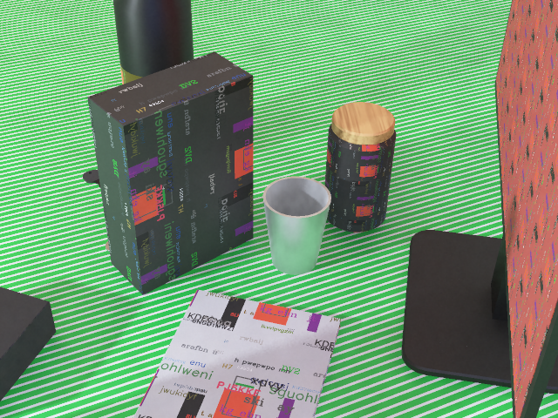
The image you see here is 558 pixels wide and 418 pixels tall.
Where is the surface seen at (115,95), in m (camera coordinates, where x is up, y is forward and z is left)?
(0.110, 0.800, 0.159)

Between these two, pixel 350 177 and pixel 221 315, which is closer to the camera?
pixel 221 315

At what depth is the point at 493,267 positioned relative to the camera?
92.5 centimetres

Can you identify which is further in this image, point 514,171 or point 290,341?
point 290,341

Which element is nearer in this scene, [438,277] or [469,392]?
[469,392]

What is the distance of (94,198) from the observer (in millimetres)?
1026

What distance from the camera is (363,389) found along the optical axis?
0.80 meters

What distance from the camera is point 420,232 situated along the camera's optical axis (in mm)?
971

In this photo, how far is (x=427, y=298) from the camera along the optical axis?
0.89 m

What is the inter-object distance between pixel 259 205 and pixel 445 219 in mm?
228

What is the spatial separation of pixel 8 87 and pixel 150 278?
0.51 m

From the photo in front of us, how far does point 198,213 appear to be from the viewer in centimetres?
88.7

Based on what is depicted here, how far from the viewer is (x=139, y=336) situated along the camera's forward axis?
847 millimetres

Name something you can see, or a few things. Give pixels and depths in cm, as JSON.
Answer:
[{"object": "cup", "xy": [296, 232], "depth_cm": 87.4}]

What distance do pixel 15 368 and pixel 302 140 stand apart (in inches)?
20.19

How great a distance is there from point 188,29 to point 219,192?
0.661 ft

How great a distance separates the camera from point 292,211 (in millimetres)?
937

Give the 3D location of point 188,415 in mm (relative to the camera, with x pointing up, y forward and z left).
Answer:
(-190, 758, 83)
